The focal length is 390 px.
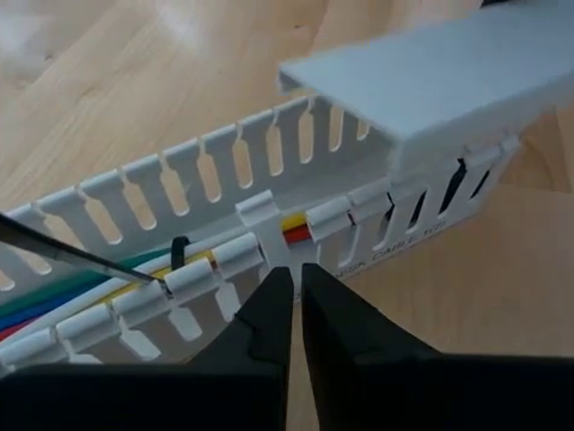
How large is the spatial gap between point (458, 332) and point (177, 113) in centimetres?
16.9

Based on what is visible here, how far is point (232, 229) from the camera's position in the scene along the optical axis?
0.164 metres

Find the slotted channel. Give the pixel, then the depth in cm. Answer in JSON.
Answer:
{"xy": [169, 205], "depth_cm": 15.4}

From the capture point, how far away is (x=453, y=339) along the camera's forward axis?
0.129 meters

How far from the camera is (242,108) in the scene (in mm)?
208

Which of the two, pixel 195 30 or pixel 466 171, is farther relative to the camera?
pixel 195 30

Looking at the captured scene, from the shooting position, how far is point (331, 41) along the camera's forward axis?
0.803 ft

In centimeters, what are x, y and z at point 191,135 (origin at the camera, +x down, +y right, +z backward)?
(-4.1, -4.9, -19.6)

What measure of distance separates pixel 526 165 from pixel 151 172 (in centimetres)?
15.7

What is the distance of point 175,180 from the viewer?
17.4 cm

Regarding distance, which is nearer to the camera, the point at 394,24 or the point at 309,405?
the point at 309,405

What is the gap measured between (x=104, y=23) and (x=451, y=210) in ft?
0.914

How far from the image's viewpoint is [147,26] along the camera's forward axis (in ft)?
0.896

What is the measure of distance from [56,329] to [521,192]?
17.5 centimetres

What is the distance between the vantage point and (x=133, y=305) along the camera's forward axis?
9.7 cm

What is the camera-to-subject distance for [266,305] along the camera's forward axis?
0.078m

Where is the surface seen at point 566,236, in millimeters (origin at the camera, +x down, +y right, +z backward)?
(8, 104, -152)

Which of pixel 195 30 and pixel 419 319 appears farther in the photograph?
pixel 195 30
